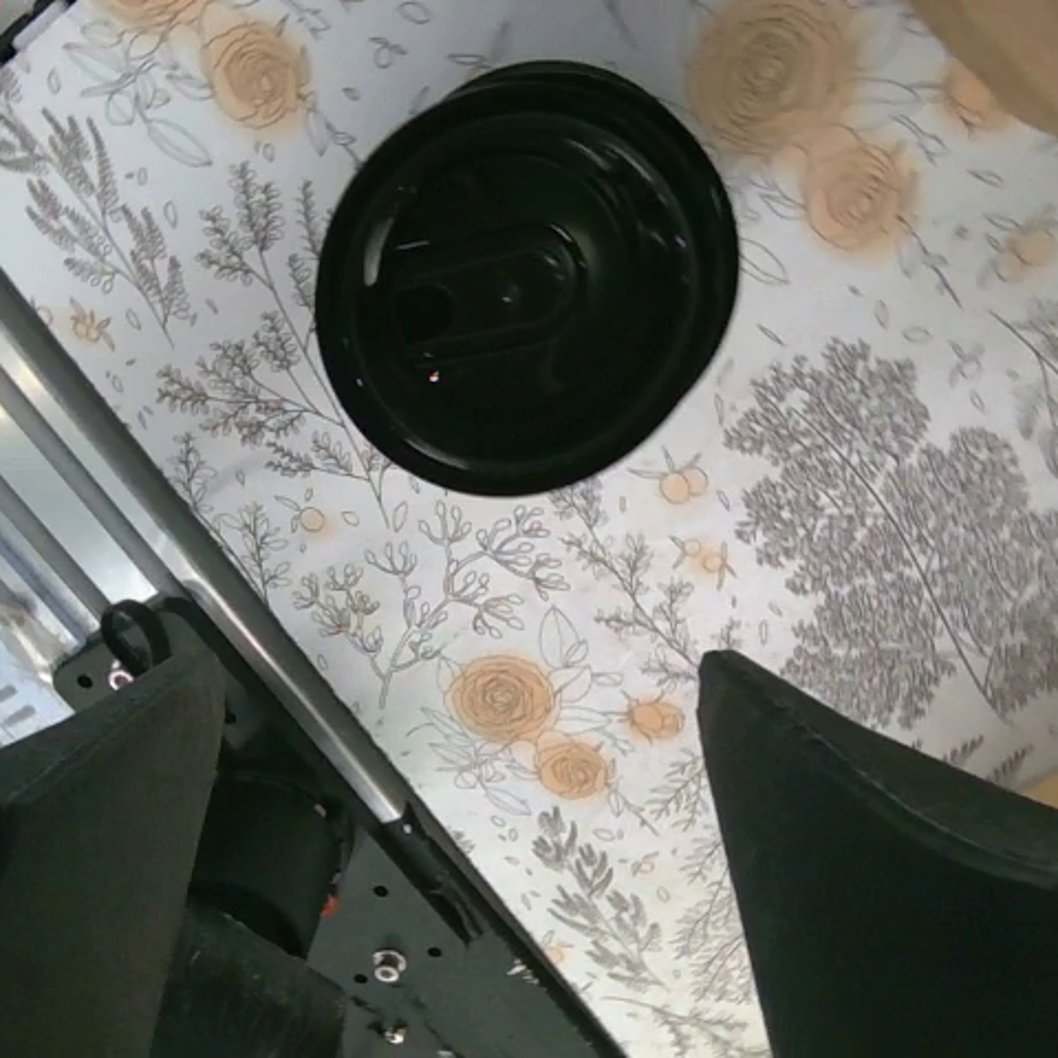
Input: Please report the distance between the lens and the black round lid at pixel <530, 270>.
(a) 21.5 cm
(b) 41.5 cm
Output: (a)
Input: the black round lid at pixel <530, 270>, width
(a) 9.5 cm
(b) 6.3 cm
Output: (a)
